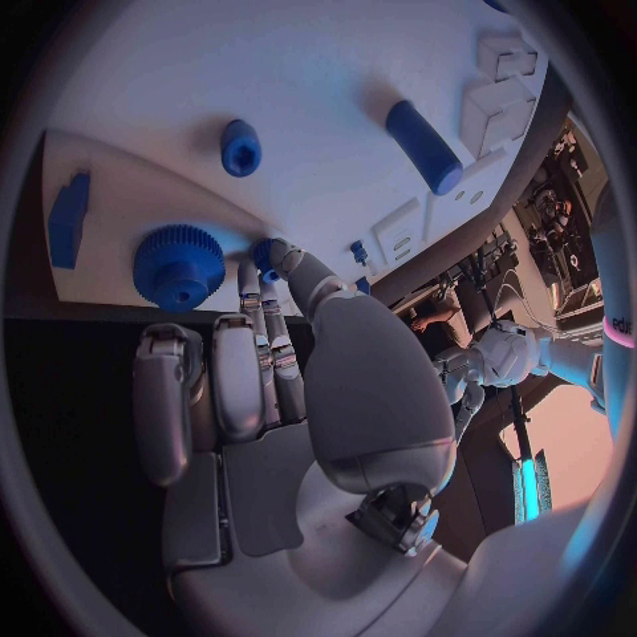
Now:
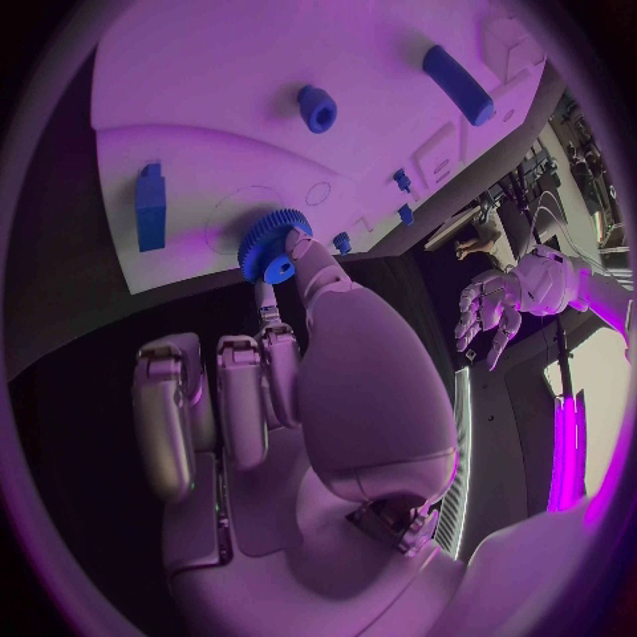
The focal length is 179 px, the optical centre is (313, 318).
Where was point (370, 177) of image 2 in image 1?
[323, 243]
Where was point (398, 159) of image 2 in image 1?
[356, 231]
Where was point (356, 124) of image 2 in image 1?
[306, 179]
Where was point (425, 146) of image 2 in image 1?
[386, 219]
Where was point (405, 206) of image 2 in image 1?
[363, 279]
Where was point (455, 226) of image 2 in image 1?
[414, 301]
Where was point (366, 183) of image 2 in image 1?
[319, 249]
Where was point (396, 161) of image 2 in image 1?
[353, 232]
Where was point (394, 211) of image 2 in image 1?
[351, 283]
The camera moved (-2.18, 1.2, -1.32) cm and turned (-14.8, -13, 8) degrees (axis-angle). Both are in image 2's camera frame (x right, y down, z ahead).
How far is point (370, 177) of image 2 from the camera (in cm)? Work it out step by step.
In image 1: (323, 243)
Lens distortion: too large to triangulate
Depth ≈ 14.1 cm
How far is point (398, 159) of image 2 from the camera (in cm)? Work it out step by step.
In image 1: (356, 231)
Lens distortion: too large to triangulate
Depth ≈ 13.2 cm
